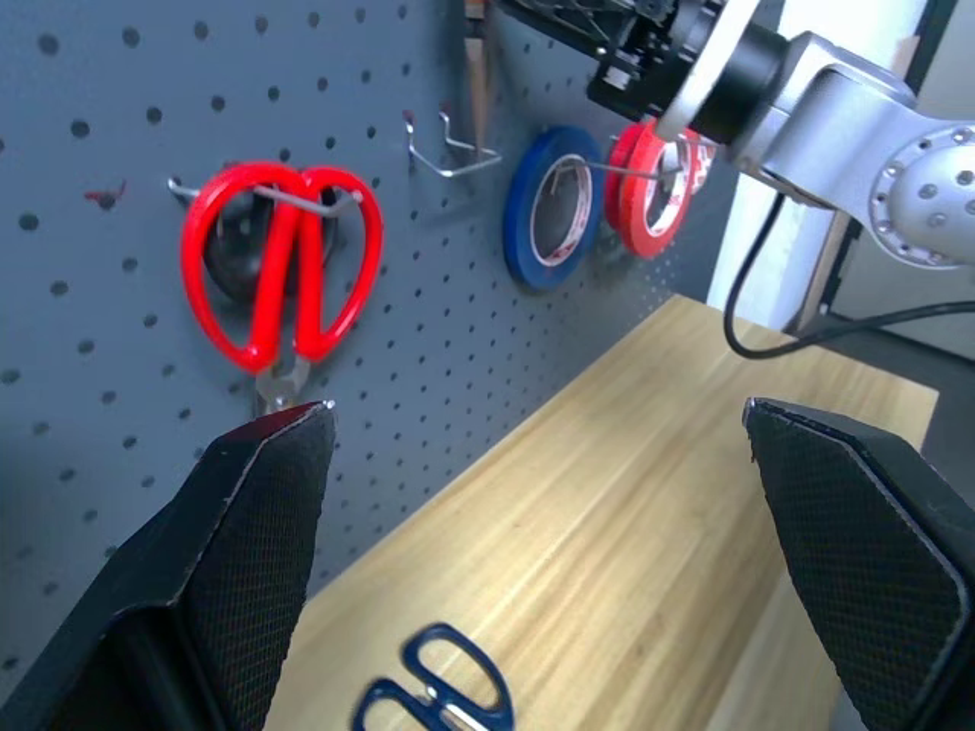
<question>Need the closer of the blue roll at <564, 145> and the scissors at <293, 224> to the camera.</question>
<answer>The scissors.</answer>
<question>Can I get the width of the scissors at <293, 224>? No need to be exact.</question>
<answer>~8 cm.</answer>
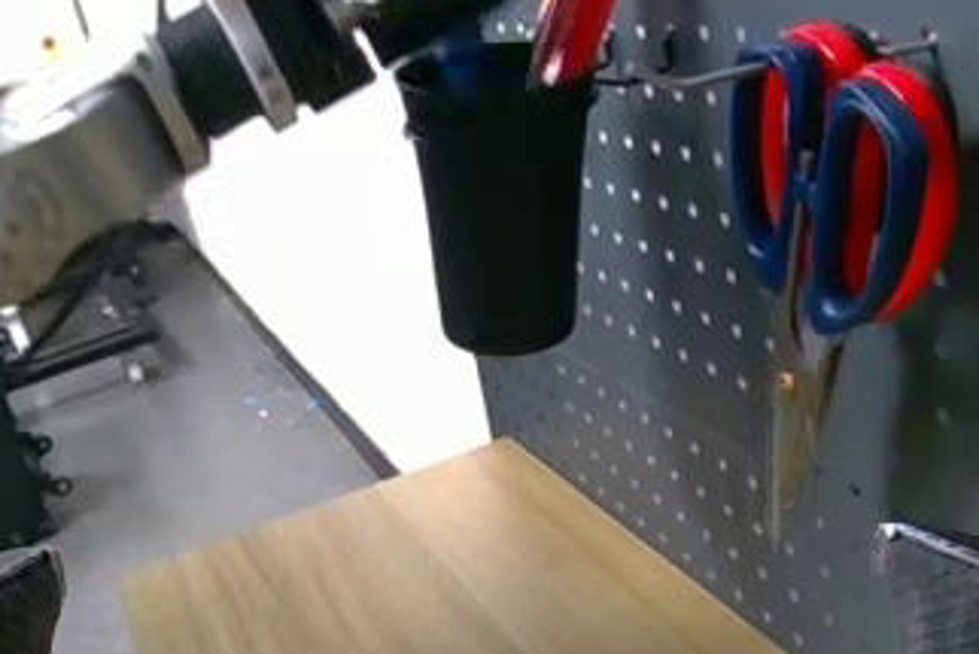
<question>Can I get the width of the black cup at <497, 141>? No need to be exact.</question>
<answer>~6 cm.</answer>
